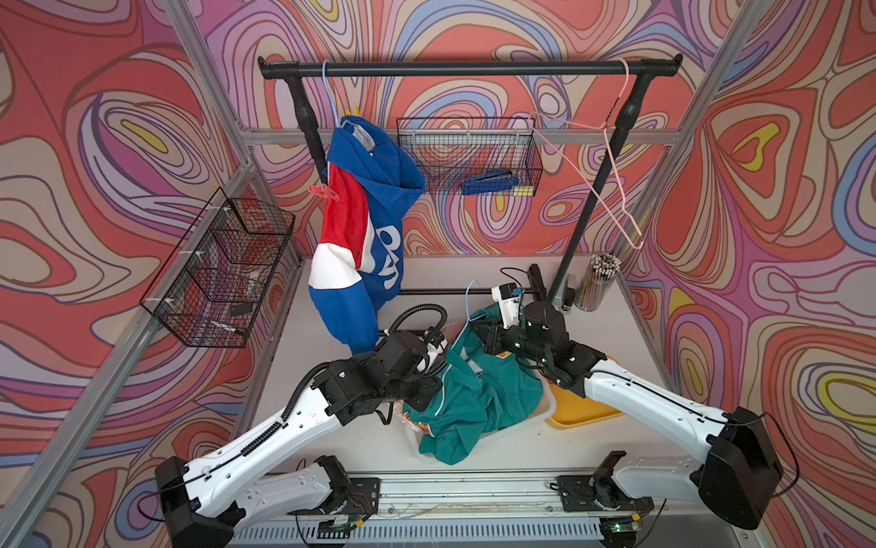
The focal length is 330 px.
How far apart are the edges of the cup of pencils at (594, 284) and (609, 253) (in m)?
0.101
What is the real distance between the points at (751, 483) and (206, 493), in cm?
65.4
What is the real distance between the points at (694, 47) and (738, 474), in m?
0.896
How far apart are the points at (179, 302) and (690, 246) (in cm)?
122.3
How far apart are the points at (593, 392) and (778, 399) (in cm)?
43.6
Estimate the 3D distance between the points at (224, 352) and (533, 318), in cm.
78.6
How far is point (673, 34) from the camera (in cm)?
76.0
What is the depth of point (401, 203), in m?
0.664
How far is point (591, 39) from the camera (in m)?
0.772
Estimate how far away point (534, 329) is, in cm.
60.0
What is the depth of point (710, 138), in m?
0.831
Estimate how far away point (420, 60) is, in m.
0.802
